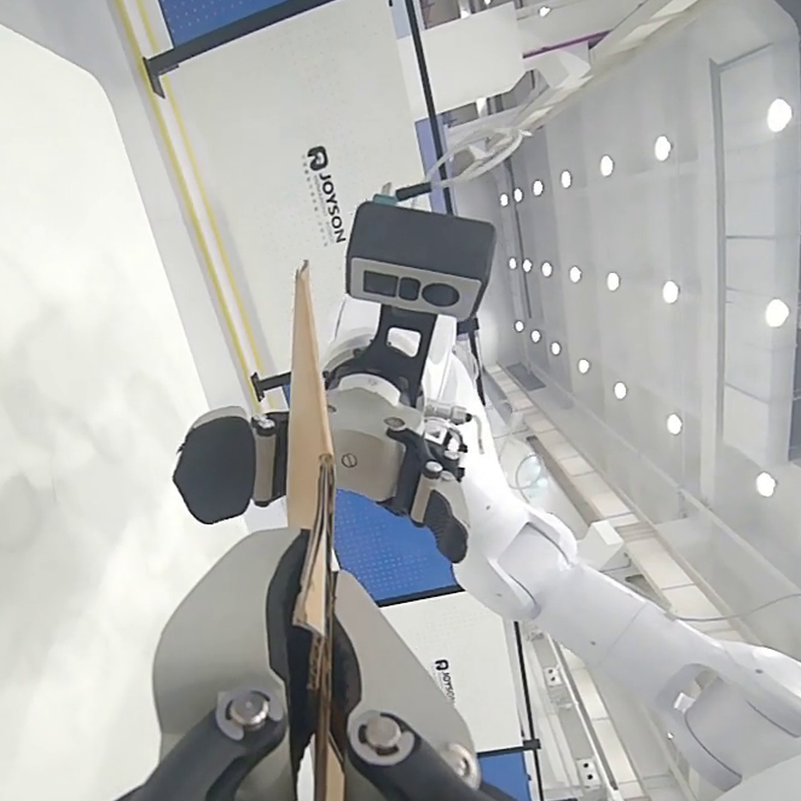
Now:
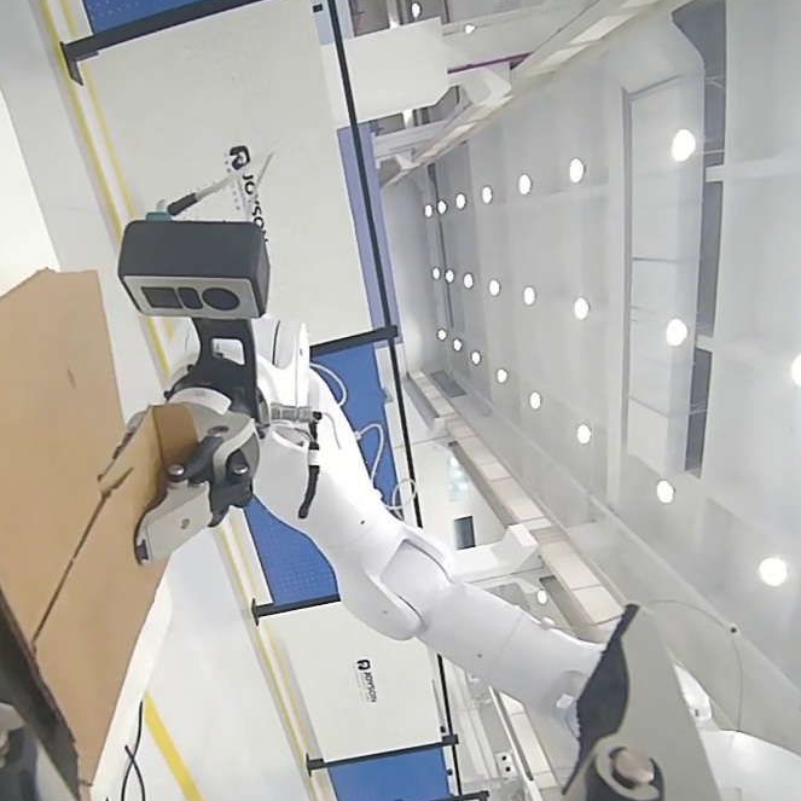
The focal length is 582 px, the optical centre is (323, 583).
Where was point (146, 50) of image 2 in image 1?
[223, 58]
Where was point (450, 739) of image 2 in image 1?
[531, 744]
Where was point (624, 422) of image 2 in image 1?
[719, 410]
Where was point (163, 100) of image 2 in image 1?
[240, 107]
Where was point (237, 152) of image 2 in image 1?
[315, 153]
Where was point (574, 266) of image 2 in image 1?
[661, 248]
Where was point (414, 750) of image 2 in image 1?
[494, 754]
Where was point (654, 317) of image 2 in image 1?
[751, 297]
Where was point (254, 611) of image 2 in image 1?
hidden
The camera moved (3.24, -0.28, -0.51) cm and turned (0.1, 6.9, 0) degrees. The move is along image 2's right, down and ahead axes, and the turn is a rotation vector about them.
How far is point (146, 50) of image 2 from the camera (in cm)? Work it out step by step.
Match in image 1: (223, 58)
Lens distortion: too large to triangulate
Estimated depth ≈ 228.1 cm
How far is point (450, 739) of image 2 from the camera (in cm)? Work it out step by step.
Match in image 1: (531, 744)
Lens distortion: small
Without the rotation = (531, 744) rotated by (-0.1, -6.9, 0) degrees = (455, 740)
Disparity in x = 455 − 450 = 5 px, too small to triangulate
Estimated depth ≈ 393.2 cm
